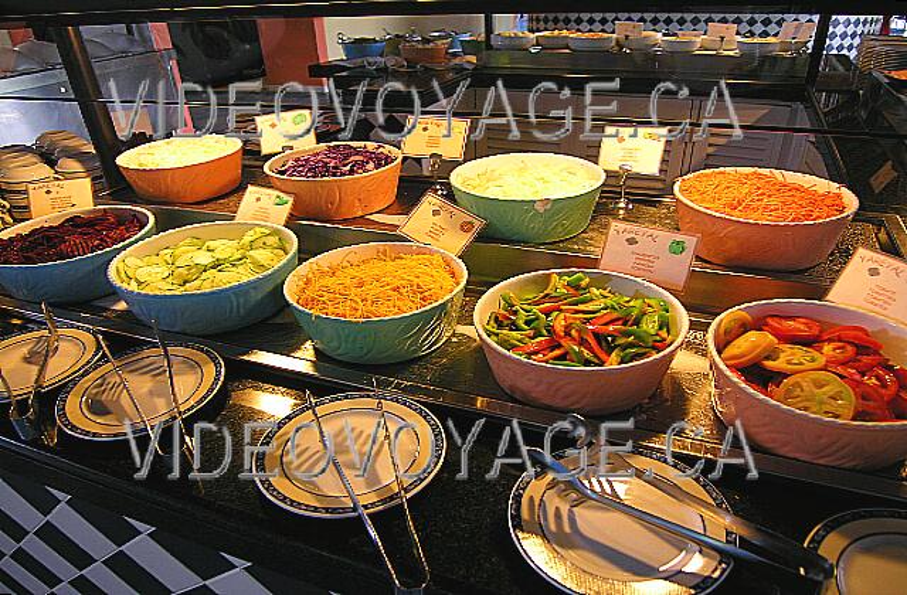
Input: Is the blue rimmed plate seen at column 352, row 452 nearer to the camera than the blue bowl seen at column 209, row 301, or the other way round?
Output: blue rimmed plate
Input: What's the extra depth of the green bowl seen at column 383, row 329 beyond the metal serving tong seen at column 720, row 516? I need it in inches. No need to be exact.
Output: 9
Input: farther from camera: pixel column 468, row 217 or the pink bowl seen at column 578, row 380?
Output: pixel column 468, row 217
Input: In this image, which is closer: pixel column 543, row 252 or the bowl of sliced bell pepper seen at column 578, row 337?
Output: bowl of sliced bell pepper seen at column 578, row 337
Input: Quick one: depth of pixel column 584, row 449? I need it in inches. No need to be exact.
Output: 38
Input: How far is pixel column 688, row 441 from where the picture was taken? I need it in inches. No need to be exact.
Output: 39
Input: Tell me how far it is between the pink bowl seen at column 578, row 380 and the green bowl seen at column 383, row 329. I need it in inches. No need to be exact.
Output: 10
